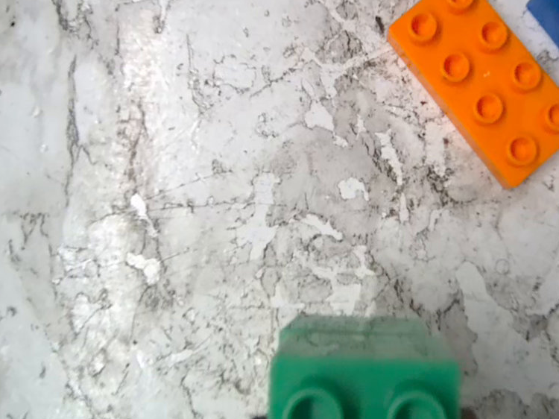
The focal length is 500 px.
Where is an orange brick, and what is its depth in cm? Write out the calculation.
Location: (468, 57)
Edge pixels: (419, 2), (548, 158)
Apparent size = √((548 - 419)² + (158 - 2)²) = 202 px
True size ≈ 6.3 cm
Depth = focal length × true size / apparent size = 500 × 6.3 / 202 = 15.6 cm
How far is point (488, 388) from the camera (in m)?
0.161
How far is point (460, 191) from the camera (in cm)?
16.8
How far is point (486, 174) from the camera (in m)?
0.169
